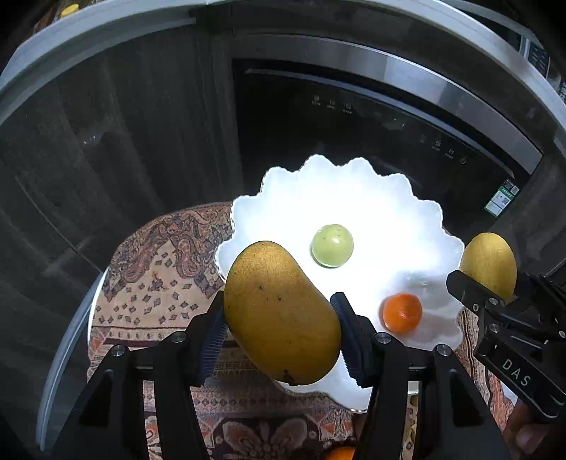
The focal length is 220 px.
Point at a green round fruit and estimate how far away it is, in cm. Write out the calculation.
Location: (332, 245)
Opposite edges: (332, 224), (332, 268)
Apparent size = 268 - 224 = 44 px
Actual size: about 5.0 cm
Depth = focal length * actual size / apparent size = 220 * 5.0 / 44 = 25.0 cm
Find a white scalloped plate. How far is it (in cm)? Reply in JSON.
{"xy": [353, 197], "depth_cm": 28.0}
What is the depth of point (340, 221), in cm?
28.4
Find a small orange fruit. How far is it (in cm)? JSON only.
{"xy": [402, 312], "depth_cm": 19.2}
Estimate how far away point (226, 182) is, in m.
0.566
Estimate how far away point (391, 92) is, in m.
0.244
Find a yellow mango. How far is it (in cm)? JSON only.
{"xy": [279, 311], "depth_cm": 8.8}
